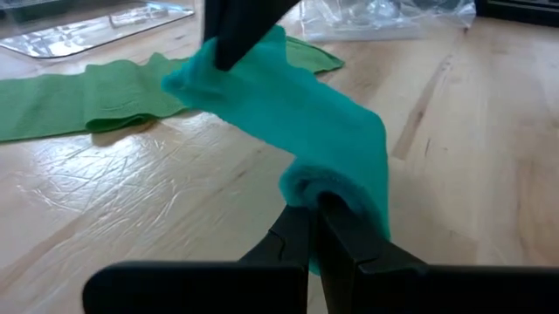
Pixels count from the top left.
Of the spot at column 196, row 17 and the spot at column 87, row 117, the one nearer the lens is the spot at column 87, row 117.
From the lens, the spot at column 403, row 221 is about 15 cm away.
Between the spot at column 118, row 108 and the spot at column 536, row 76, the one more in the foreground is the spot at column 118, row 108.
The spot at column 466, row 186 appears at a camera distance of 17 cm.
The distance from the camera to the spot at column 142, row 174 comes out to 17 cm.
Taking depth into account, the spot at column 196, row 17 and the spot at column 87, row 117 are 29 cm apart.
